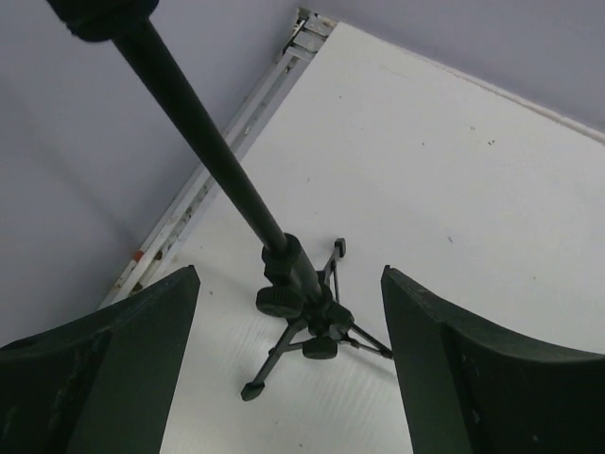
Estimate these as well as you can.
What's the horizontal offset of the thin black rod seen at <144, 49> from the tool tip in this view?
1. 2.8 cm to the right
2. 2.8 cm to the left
2.
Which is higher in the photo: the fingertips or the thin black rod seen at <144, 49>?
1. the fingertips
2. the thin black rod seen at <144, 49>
2.
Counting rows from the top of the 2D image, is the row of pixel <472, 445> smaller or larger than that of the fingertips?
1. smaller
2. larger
2.
